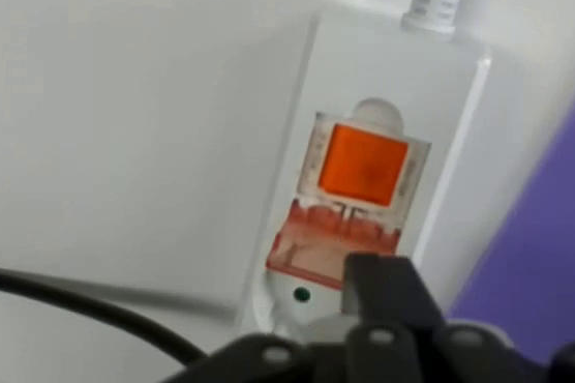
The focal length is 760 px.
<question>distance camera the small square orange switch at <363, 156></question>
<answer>~0.22m</answer>
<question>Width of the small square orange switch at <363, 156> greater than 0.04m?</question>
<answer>No</answer>
